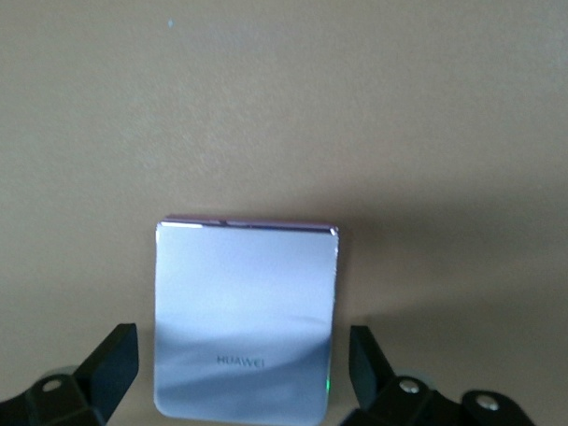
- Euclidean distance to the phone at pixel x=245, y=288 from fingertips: 31 millimetres.
